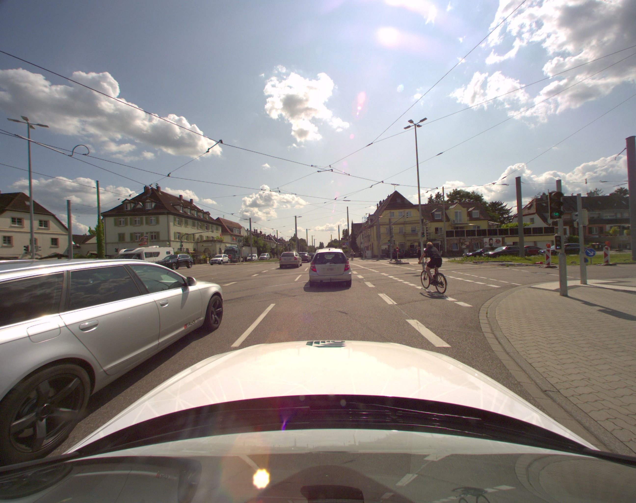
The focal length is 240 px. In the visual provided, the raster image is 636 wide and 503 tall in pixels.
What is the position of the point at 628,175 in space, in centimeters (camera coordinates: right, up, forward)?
(2135, 515, 1658)

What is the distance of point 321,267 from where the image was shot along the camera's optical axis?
30.1 ft

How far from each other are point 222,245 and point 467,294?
58165 mm

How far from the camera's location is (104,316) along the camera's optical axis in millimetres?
2358

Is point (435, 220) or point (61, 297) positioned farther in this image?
point (435, 220)

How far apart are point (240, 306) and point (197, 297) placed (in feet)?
8.98

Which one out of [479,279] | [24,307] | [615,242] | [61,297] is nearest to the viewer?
[61,297]

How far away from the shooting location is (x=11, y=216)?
36.9 meters

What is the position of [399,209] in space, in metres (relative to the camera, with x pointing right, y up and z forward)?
(14.31, 7.49, 44.29)

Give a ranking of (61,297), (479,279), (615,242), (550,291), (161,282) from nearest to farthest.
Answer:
(61,297) → (161,282) → (550,291) → (479,279) → (615,242)

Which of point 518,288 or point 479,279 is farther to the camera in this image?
point 479,279

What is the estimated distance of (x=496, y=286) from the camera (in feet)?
30.5

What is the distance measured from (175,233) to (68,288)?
52205 mm

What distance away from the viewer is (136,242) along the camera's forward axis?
45.6 m

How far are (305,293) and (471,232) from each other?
3955 cm

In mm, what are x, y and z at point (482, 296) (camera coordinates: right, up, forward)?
(5026, -1452, 7499)

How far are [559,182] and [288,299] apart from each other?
352 inches

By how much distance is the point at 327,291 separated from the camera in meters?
8.70

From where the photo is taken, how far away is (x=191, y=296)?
12.7 feet

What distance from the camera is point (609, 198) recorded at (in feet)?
163

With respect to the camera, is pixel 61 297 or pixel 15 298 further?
pixel 15 298

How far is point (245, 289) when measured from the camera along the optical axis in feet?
31.6

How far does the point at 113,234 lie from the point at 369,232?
5011 centimetres
